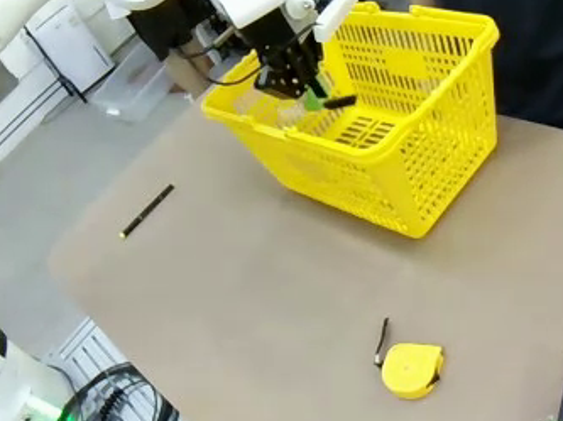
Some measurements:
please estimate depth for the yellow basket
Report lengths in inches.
~25 in

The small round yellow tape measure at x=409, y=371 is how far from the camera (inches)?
~25 in

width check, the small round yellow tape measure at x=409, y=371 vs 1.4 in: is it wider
yes

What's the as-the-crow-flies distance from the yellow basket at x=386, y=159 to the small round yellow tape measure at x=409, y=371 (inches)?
~9 in

